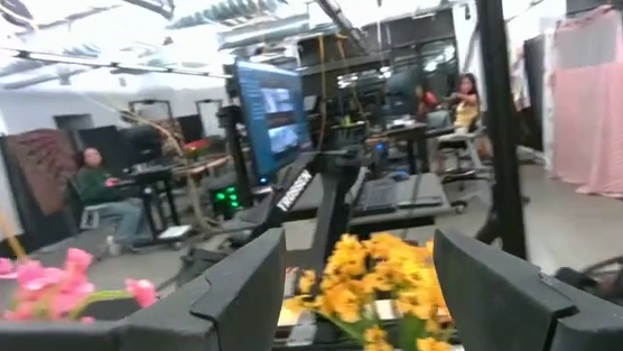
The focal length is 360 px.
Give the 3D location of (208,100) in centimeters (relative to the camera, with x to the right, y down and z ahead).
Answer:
(-155.8, -114.5, 567.2)

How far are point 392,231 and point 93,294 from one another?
104.7cm

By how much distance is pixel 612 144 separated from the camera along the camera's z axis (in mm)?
3261

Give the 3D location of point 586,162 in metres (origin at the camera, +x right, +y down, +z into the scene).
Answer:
(2.823, -0.139, 3.531)

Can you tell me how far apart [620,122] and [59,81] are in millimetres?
6685

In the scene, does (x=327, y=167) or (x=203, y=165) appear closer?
(x=327, y=167)

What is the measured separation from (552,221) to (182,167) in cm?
420.0

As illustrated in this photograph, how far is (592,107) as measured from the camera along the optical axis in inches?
133.23

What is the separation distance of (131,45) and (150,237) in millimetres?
2609

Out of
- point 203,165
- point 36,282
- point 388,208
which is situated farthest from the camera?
point 203,165

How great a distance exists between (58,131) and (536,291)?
19.979 ft

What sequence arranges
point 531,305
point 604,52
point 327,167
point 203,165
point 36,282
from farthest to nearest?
point 203,165, point 604,52, point 327,167, point 36,282, point 531,305

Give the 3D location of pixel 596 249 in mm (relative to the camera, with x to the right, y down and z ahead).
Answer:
(2061, 534, 2467)

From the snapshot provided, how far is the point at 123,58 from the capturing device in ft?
16.701

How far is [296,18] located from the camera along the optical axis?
5.020 metres

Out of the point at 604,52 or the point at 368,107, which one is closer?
the point at 604,52

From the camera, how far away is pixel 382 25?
190.27 inches

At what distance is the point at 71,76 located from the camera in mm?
5223

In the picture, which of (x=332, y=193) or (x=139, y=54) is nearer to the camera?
(x=332, y=193)

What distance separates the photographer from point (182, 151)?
4920mm

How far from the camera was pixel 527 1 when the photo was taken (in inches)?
174.80

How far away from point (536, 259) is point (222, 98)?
4.740 meters

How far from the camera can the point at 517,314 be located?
68 mm
